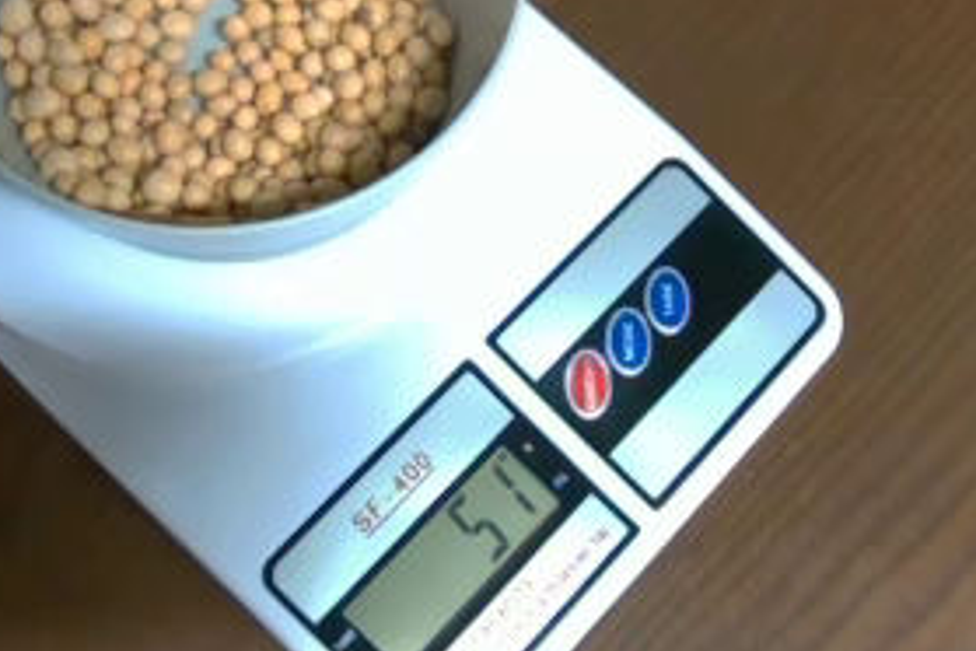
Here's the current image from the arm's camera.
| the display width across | 19 mm. |
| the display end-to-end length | 51 mm. |
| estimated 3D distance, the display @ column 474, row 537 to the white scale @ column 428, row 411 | 30 mm. |
